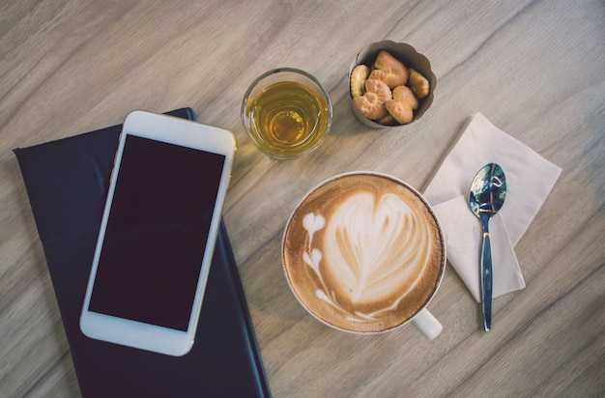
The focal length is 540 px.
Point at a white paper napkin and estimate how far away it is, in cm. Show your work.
Location: (508, 218)
Edge pixels: (479, 299), (493, 126)
Size in pixels = sqrt((493 - 479)**2 + (299 - 126)**2) = 174 px
Actual size ~ 12.6 cm
Distance from the camera = focal length * actual size / size in pixels = 540 * 12.6 / 174 = 39.1 cm
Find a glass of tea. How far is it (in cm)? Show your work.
Location: (286, 113)
Edge pixels: (272, 70), (302, 155)
Size in pixels = sqrt((302 - 272)**2 + (155 - 70)**2) = 90 px
Actual size ~ 6.4 cm
Distance from the camera = focal length * actual size / size in pixels = 540 * 6.4 / 90 = 38.4 cm
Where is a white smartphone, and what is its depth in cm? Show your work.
Location: (158, 233)
Edge pixels: (132, 345), (183, 119)
Size in pixels = sqrt((183 - 132)**2 + (345 - 119)**2) = 232 px
Actual size ~ 15.7 cm
Distance from the camera = focal length * actual size / size in pixels = 540 * 15.7 / 232 = 36.5 cm
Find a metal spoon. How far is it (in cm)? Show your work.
Location: (484, 210)
Edge pixels: (486, 329), (490, 163)
Size in pixels = sqrt((490 - 486)**2 + (329 - 163)**2) = 166 px
Actual size ~ 11.9 cm
Distance from the camera = focal length * actual size / size in pixels = 540 * 11.9 / 166 = 38.7 cm
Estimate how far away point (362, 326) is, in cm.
35.5
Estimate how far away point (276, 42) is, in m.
0.387
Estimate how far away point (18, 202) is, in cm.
38.7
